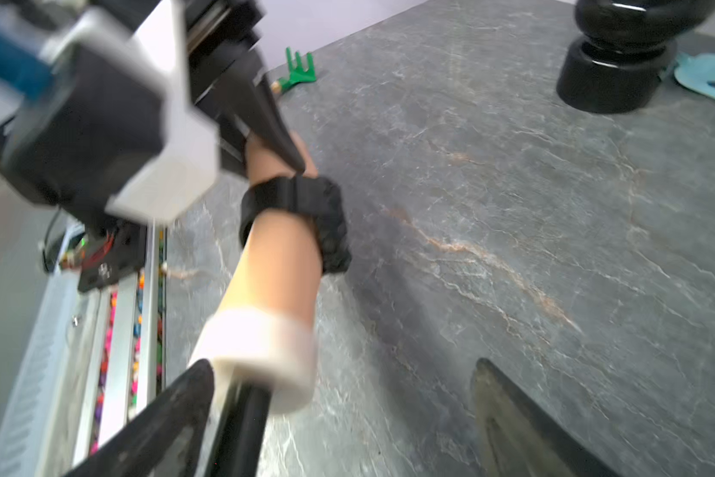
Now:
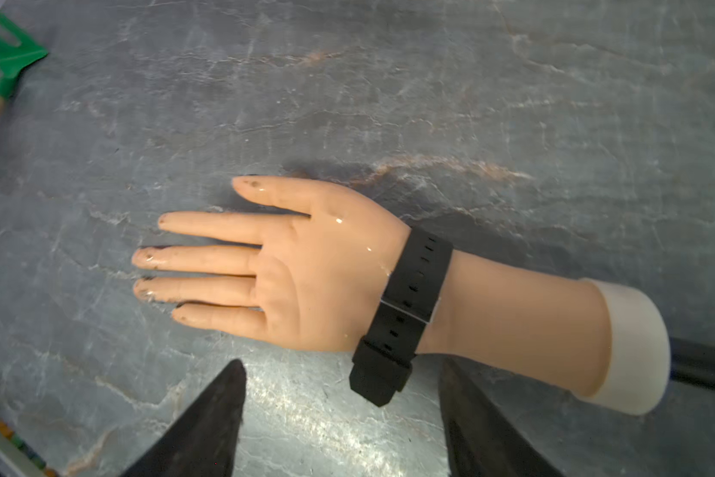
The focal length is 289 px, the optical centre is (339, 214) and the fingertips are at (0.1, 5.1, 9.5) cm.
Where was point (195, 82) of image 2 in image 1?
[376, 131]
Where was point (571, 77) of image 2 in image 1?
[675, 286]
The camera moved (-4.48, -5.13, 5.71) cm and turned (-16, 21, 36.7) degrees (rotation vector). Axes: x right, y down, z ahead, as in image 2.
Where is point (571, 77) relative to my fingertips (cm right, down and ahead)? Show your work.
In image 1: (675, 286)
Lens distortion: small
Corrected for the turn = (675, 286) rotated by (16, -21, -36.7) degrees = (470, 61)
Disparity in x = 470 - 571 = -101 px
Pixels from centre = 470 - 339 = 131 px
Depth = (focal length · move right - pixels from centre · move ahead) / disparity = (289 · (-4.48) - 131 · 5.71) / (-101) = (-1294.72 - 748.01) / (-101) = -2042.73 / (-101) = 20.2 cm
Right of the camera ≈ 16.3 cm
Down from the camera ≈ -8.9 cm
Offset = (right, down, depth) - fingertips = (16.3, -8.9, 20.2) - (0.1, 5.1, 9.5) = (16.2, -14.0, 10.7) cm
Is that point where the fingertips would close? no
